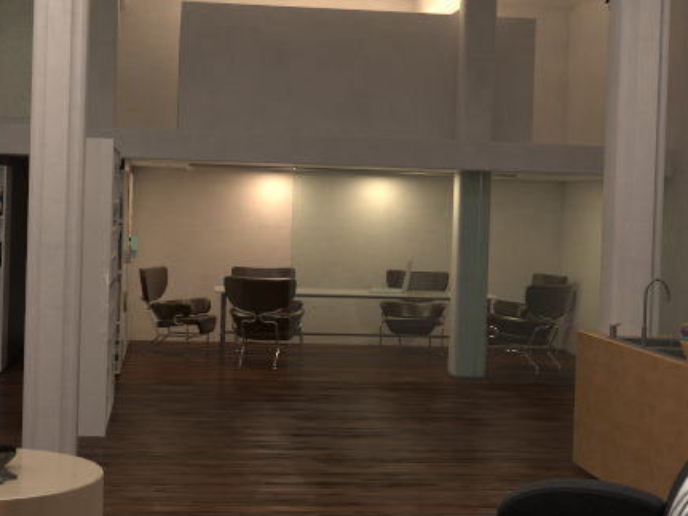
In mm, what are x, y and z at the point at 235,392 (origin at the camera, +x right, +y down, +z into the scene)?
(-1234, 1522, 16115)

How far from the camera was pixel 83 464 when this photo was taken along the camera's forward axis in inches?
338

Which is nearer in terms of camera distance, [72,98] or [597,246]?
[72,98]

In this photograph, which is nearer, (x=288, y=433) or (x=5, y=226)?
(x=288, y=433)

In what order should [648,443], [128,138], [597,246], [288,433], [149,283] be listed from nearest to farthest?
[648,443] → [288,433] → [128,138] → [597,246] → [149,283]

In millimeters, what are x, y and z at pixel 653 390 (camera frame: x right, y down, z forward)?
(2236, 956, 10246)

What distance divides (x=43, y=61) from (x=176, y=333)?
9478 mm

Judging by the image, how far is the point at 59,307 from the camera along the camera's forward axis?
1111 cm

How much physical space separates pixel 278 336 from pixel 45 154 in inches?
310

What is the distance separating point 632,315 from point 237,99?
7.88 m

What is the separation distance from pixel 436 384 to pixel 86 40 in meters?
7.70

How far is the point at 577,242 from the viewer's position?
17.7 meters

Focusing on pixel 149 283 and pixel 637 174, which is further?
pixel 149 283

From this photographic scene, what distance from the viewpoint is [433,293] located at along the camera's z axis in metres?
17.5

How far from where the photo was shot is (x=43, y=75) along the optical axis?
1108 centimetres

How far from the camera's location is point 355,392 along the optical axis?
16.4m

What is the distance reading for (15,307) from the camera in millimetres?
18437

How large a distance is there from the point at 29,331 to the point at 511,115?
913 cm

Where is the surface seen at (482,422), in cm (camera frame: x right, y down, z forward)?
(141, 167, 1446)

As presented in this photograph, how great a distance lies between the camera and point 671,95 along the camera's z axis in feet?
57.6

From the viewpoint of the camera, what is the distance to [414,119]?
1845 centimetres

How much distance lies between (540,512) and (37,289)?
17.5 ft

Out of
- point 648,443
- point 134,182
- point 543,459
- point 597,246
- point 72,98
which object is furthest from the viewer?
point 134,182
